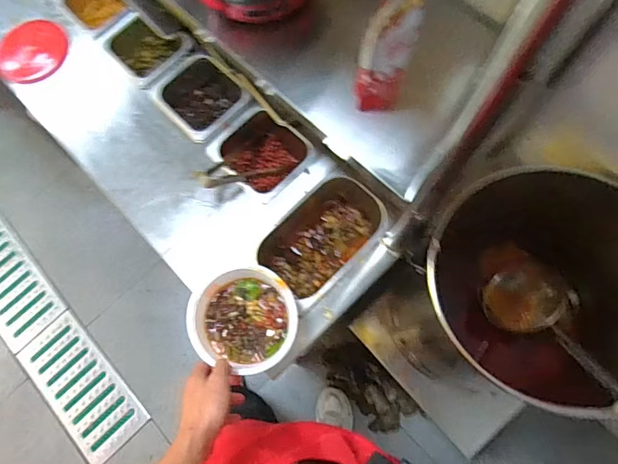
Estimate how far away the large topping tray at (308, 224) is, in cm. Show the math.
Endpoints: (282, 278), (370, 191)
Real size: about 23.4 cm
Size in pixels = sqrt((370 - 282)^2 + (278 - 191)^2) = 124 px
Focal length: about 420 px
Distance = focal length * real size / size in pixels = 420 * 23.4 / 124 = 79.3 cm
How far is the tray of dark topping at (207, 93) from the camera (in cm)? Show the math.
Endpoints: (177, 66), (229, 122)
Real size: about 16.5 cm
Size in pixels = sqrt((229 - 177)^2 + (122 - 66)^2) = 76 px
Distance = focal length * real size / size in pixels = 420 * 16.5 / 76 = 91.2 cm
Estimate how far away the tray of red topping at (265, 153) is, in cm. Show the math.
Endpoints: (202, 184), (273, 121)
Real size: about 19.3 cm
Size in pixels = sqrt((273 - 202)^2 + (184 - 121)^2) = 95 px
Distance = focal length * real size / size in pixels = 420 * 19.3 / 95 = 85.3 cm
